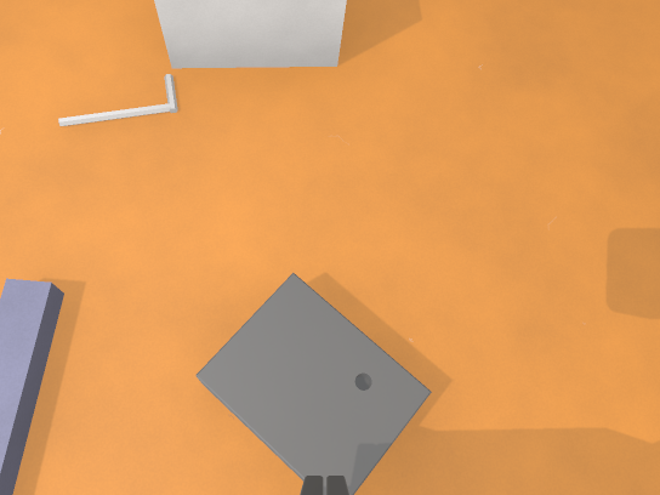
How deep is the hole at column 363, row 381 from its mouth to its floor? Roughly 0.7 cm.
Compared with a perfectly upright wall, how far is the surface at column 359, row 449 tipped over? Roughly 90°.
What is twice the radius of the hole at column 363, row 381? Roughly 0.6 cm.
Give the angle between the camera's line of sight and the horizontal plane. Roughly 69°.
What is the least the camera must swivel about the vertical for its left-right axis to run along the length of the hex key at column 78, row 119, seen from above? Roughly 12°.
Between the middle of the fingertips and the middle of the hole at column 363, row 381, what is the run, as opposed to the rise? Roughly 3.9 cm.
